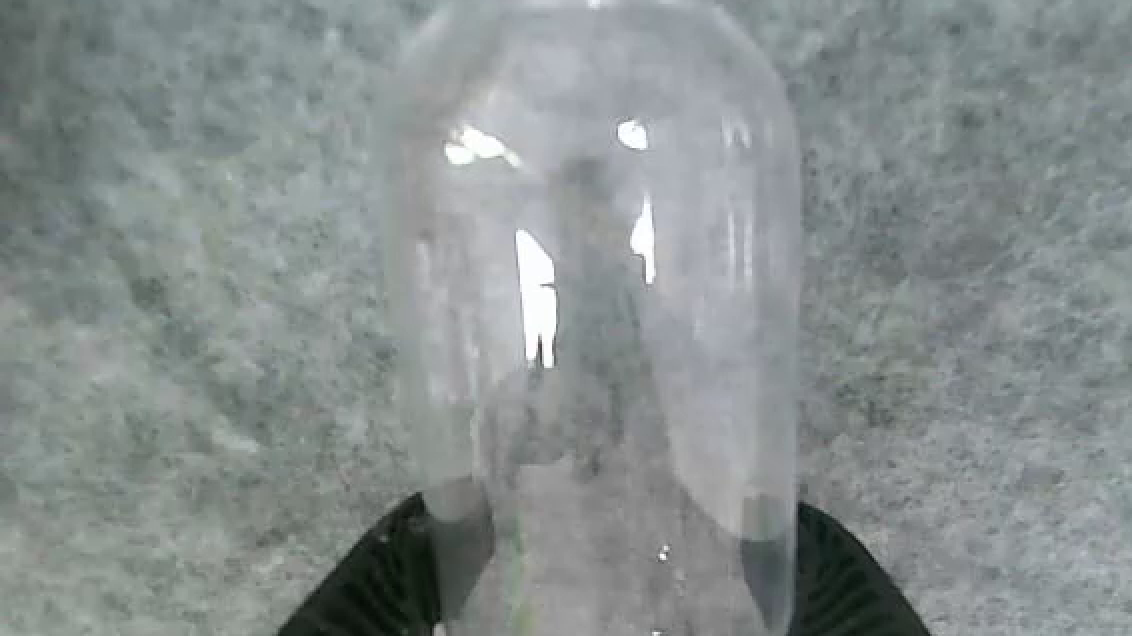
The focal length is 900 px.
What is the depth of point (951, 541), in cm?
13.3
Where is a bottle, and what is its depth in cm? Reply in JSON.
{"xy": [593, 171], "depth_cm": 10.2}
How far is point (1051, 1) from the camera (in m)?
0.11
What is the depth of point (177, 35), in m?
0.10
